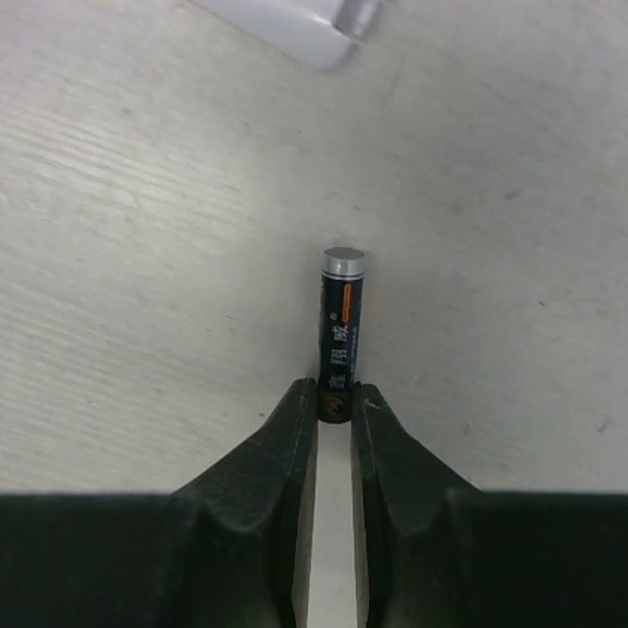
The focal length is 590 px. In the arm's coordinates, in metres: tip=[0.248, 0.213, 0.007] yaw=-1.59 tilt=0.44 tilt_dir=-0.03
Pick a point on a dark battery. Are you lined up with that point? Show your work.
Dark battery: pixel (340, 323)
Where the gripper would land: (333, 385)
Offset right in the picture ≈ 0.002 m
Offset up in the picture ≈ 0.022 m
Picture right, in the arm's axes = (cos(yaw), sin(yaw)) = (cos(-1.59), sin(-1.59)) = (-0.019, -1.000)
Picture up, in the arm's axes = (-sin(yaw), cos(yaw)) = (1.000, -0.019)
Move = offset right × picture right + offset up × picture up = 0.002 × (-0.019, -1.000) + 0.022 × (1.000, -0.019) = (0.022, -0.002) m
Target = tip + move = (0.248, 0.213) + (0.022, -0.002) = (0.270, 0.211) m
Length of the move = √(0.022² + (-0.002)²) = 0.022 m
Lined up (within 0.02 m)? 0.022 ≥ 0.02, so no
